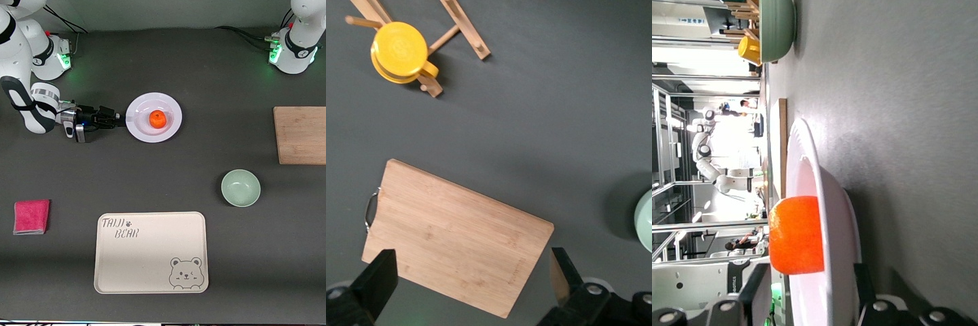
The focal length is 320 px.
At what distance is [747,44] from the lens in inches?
38.42

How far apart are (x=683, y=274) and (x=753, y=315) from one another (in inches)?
28.17

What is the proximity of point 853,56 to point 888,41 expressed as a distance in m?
0.06

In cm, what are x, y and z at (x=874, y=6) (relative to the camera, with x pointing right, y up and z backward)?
(3.4, 9.1, -18.4)

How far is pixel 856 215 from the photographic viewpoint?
22.2cm

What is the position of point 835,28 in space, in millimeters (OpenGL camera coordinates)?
(17, 116, -274)

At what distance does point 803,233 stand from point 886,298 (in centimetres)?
9.1

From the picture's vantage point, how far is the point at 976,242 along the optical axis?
100 mm

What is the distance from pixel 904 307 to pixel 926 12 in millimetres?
122

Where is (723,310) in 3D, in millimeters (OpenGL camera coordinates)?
(-34, -55, -116)

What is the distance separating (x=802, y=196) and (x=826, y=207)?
0.07m

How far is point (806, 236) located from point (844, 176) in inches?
2.38

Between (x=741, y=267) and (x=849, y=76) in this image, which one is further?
(x=741, y=267)

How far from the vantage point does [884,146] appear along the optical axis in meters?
0.17

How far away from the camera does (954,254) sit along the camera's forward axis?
11.1cm

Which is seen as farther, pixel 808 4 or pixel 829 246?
pixel 808 4

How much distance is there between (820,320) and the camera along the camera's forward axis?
26.3 cm

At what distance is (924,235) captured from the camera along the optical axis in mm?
132

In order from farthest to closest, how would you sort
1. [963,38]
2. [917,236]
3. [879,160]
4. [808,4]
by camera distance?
[808,4] → [879,160] → [917,236] → [963,38]

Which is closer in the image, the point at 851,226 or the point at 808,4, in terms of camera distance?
the point at 851,226

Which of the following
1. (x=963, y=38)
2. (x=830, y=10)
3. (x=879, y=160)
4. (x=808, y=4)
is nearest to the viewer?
(x=963, y=38)

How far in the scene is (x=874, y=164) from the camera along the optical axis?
18.9 centimetres

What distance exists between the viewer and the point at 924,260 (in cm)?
13.2
